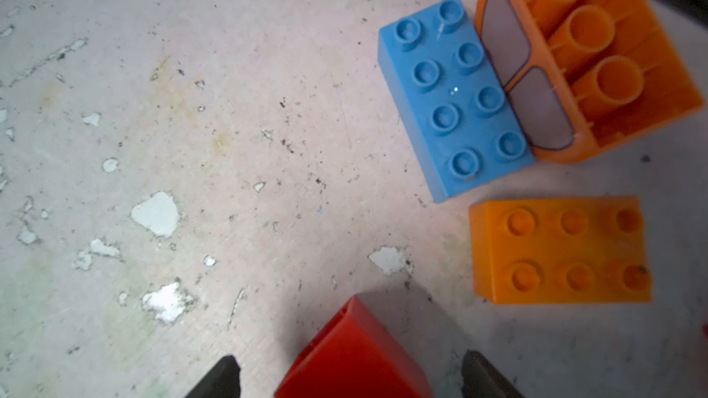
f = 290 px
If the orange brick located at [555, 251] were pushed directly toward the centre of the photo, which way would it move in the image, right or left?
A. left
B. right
A.
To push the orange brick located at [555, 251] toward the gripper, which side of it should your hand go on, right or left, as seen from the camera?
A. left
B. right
B.
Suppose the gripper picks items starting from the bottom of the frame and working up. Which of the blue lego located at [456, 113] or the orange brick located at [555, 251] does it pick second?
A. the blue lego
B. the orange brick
A.
